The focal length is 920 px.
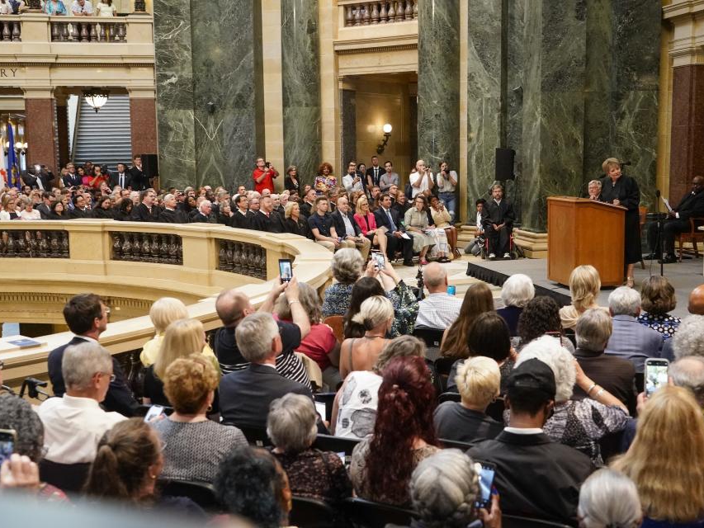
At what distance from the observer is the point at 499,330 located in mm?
4860

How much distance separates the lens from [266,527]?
2629mm

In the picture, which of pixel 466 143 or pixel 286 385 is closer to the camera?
pixel 286 385

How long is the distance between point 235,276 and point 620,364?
892 centimetres

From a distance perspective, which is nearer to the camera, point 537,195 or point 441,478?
point 441,478

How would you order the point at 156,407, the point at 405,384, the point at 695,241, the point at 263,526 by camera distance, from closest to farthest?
the point at 263,526
the point at 405,384
the point at 156,407
the point at 695,241

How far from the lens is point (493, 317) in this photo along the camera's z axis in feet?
16.1

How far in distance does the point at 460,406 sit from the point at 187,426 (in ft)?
4.04

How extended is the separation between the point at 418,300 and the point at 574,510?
4.05 meters

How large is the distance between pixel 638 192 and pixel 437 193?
309 inches

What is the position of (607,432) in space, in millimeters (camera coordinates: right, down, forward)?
(1129, 745, 4047)

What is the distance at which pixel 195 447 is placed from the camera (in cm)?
365

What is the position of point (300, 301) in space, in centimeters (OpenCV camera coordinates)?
(-35, 25, 613)

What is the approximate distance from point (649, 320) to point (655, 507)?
3.02 m

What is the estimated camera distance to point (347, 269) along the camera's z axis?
710 centimetres

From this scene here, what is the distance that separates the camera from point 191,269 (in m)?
13.9

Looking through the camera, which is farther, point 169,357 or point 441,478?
point 169,357

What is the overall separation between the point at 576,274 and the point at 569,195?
28.9ft

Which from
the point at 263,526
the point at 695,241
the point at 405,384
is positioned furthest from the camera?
the point at 695,241

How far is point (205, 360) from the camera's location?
3847 mm

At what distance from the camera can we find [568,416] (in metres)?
4.00

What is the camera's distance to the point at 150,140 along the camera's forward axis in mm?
26982

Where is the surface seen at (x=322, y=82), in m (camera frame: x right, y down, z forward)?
(-0.72, -4.41, 22.20)
